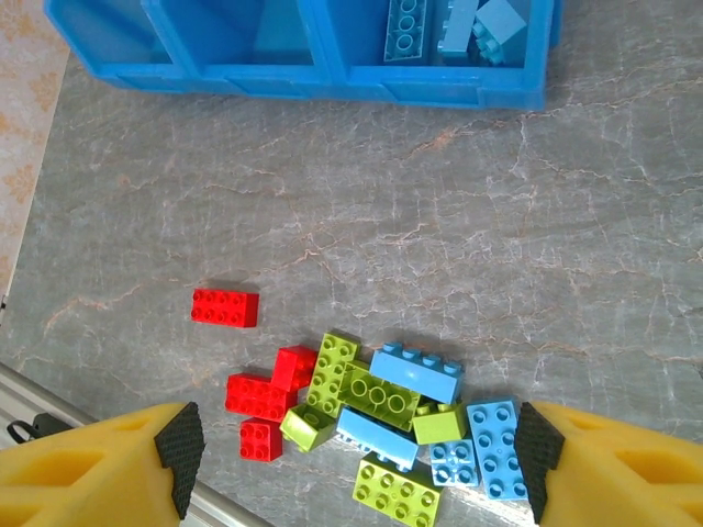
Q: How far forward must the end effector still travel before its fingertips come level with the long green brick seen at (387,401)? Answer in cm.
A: 18.2 cm
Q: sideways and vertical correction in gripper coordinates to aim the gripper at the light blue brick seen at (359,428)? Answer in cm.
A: 0.2 cm to the right / 18.1 cm down
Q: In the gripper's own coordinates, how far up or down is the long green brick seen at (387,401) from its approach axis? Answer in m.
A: 0.172 m down
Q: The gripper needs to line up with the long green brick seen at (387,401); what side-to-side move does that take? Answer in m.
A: 0.024 m to the right
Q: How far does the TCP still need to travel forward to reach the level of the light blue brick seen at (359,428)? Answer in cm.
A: 16.4 cm
